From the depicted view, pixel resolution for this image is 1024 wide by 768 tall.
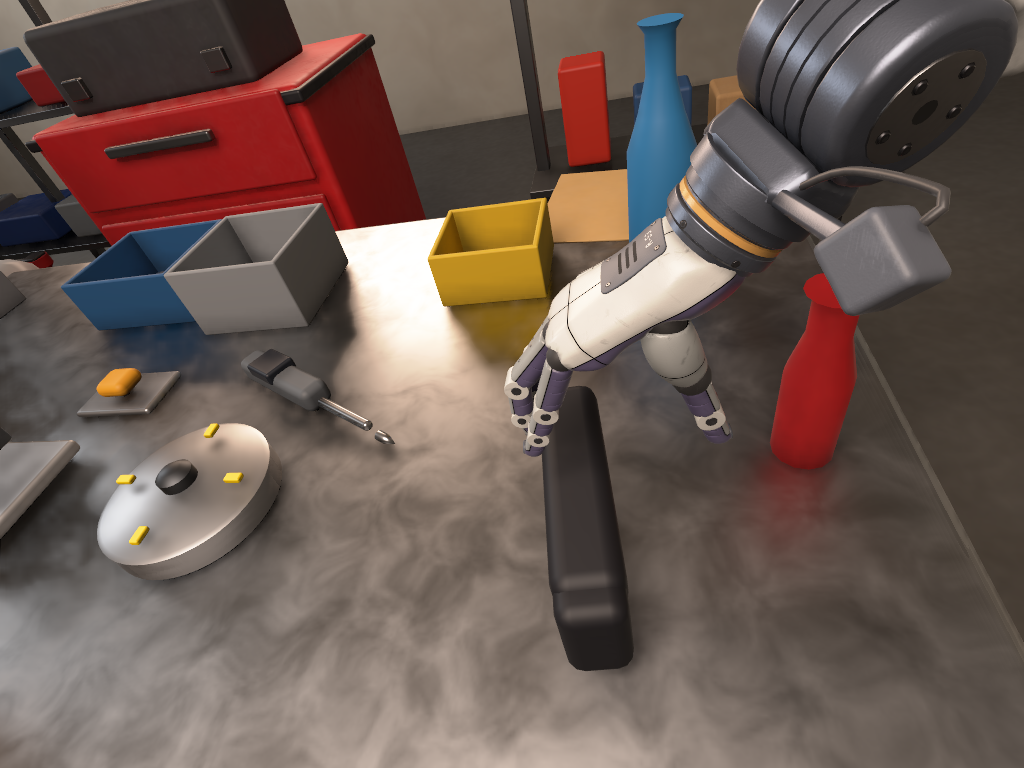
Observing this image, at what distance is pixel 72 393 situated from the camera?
2.637ft

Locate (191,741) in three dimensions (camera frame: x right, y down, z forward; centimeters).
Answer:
(-24.0, 26.8, 41.1)

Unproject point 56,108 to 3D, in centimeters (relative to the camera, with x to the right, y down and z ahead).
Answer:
(-170.4, -103.1, 205.3)

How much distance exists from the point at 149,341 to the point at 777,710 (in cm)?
95.2

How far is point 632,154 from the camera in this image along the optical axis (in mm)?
632

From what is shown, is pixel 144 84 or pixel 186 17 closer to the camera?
pixel 186 17

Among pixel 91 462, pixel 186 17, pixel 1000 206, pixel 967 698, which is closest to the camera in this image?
pixel 967 698

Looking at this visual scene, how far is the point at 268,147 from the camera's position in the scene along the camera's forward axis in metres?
1.387

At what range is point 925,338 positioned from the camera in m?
1.698

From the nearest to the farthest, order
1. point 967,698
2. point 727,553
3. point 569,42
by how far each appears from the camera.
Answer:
point 967,698
point 727,553
point 569,42

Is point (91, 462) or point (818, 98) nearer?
point (818, 98)

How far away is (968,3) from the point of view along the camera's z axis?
172 millimetres

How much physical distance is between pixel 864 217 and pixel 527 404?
0.752ft

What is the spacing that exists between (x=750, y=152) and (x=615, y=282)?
0.270ft

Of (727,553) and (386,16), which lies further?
(386,16)

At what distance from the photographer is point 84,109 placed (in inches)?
59.84

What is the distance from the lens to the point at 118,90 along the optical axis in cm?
147.1

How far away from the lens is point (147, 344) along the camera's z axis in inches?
34.14

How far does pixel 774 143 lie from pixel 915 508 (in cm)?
35.5

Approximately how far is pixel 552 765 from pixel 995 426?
164.1cm

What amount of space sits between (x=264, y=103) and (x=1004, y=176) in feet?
9.151

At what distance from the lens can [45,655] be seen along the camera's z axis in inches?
19.29

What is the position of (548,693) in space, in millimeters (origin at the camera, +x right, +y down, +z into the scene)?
(26, 219, 388)
